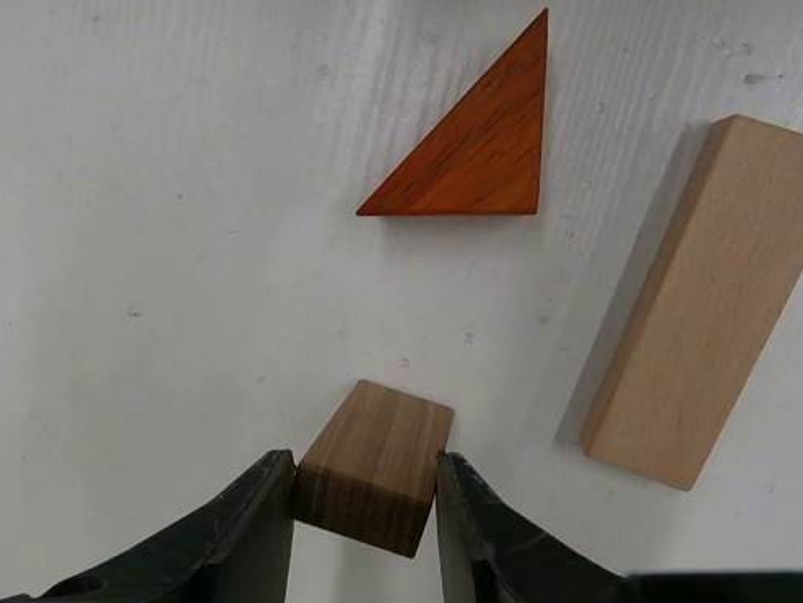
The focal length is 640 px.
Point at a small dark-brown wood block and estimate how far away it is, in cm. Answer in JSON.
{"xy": [475, 166], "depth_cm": 14.0}
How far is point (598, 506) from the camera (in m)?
0.187
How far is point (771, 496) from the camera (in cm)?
17.8
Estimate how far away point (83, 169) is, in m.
0.185
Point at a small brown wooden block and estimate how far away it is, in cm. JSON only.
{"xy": [368, 475], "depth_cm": 13.6}
